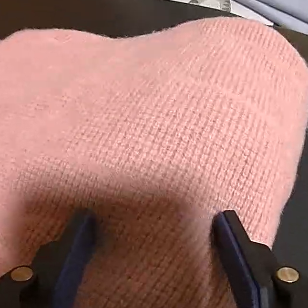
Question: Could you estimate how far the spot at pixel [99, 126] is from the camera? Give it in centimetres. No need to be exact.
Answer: 14 centimetres

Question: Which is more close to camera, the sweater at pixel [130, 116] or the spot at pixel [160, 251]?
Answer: the spot at pixel [160, 251]

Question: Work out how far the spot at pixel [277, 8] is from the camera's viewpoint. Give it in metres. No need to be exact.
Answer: 0.58 metres

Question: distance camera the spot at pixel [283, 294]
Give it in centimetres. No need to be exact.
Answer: 7 centimetres

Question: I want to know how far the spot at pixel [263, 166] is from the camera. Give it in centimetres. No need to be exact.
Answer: 13 centimetres

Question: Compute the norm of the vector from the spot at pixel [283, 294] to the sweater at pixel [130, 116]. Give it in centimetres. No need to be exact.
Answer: 10 centimetres

